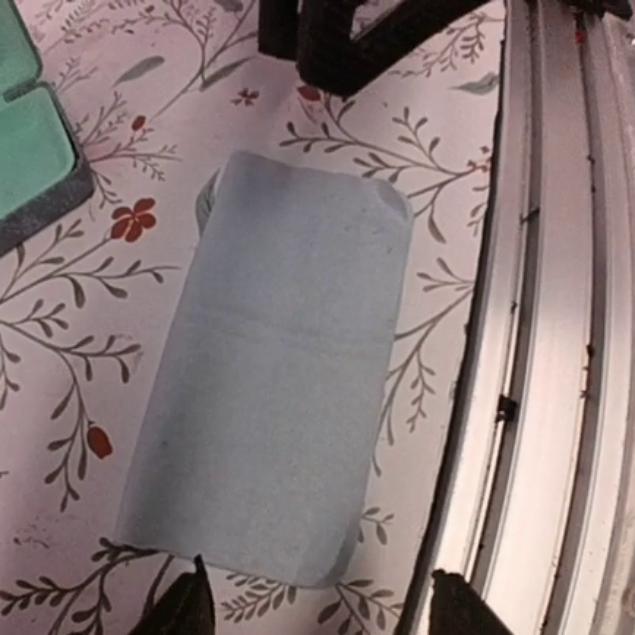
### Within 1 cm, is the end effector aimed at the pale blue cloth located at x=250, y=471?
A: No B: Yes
A

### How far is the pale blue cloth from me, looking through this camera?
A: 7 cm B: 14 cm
B

